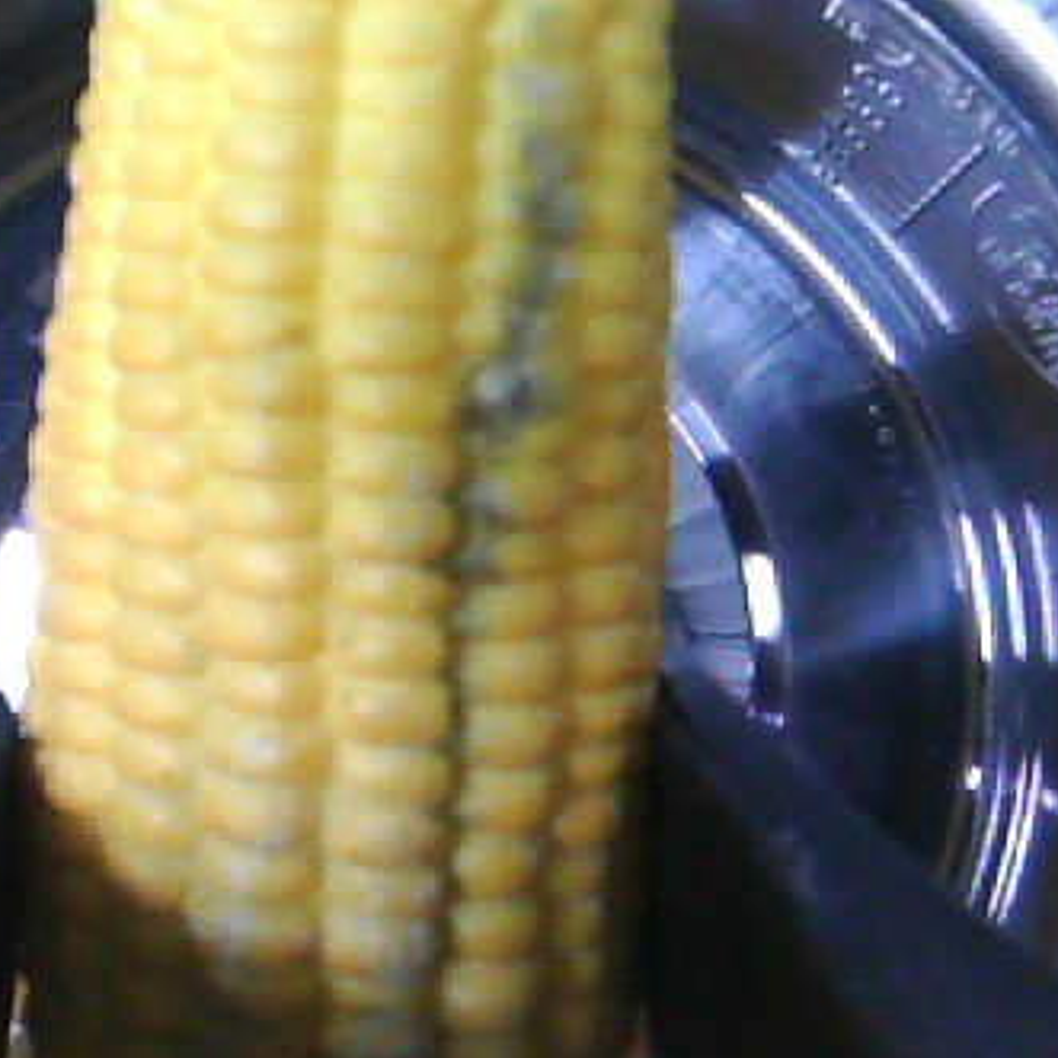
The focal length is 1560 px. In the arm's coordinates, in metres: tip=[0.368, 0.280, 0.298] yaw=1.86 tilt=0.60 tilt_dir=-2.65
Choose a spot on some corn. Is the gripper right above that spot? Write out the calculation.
Corn: pixel (346, 461)
Where the gripper would land: (328, 797)
Offset right in the picture ≈ 0.005 m
Offset up in the picture ≈ 0.021 m
Picture right, in the arm's axes = (cos(yaw), sin(yaw)) = (cos(1.86), sin(1.86)) = (-0.285, 0.958)
Picture up, in the arm's axes = (-sin(yaw), cos(yaw)) = (-0.958, -0.285)
Move = offset right · picture right + offset up · picture up = 0.005 · (-0.285, 0.958) + 0.021 · (-0.958, -0.285) = (-0.022, -0.001) m
New position = tip + move = (0.368, 0.280) + (-0.022, -0.001) = (0.346, 0.279) m
Distance to move = √((-0.022)² + (-0.001)²) = 0.022 m
Lined up (within 0.02 m)? 0.022 ≥ 0.02, so no
